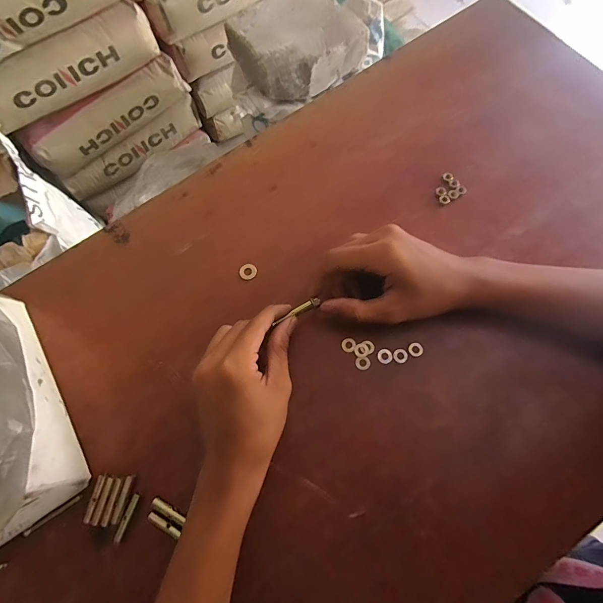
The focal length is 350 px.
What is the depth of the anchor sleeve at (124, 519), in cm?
28.4
